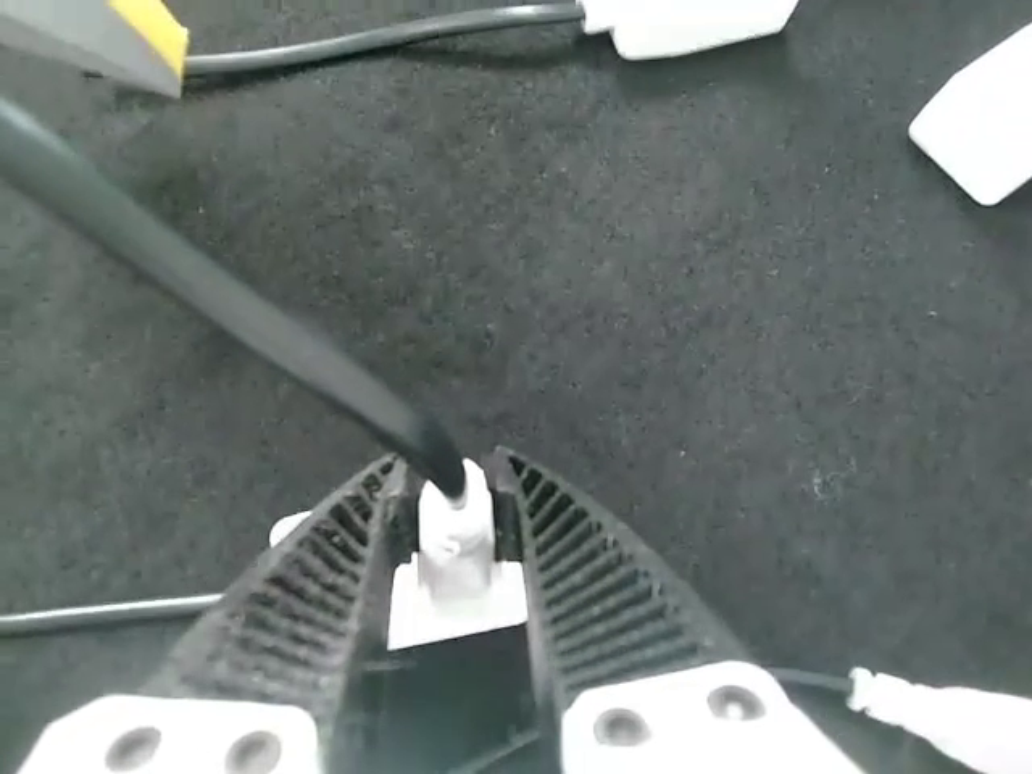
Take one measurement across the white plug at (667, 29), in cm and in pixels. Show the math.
True size ~ 5.2 cm
Edge pixels: (584, 29), (781, 29)
Apparent size = 781 - 584 = 197 px
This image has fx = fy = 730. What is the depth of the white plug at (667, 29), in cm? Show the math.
Depth = focal length * true size / apparent size = 730 * 5.2 / 197 = 19.3 cm
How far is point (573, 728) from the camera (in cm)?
7.4
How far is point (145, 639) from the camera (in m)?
0.152
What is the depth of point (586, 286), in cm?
17.5
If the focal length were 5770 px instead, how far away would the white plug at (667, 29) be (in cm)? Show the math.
Depth = focal length * true size / apparent size = 5770 * 5.2 / 197 = 152.3 cm
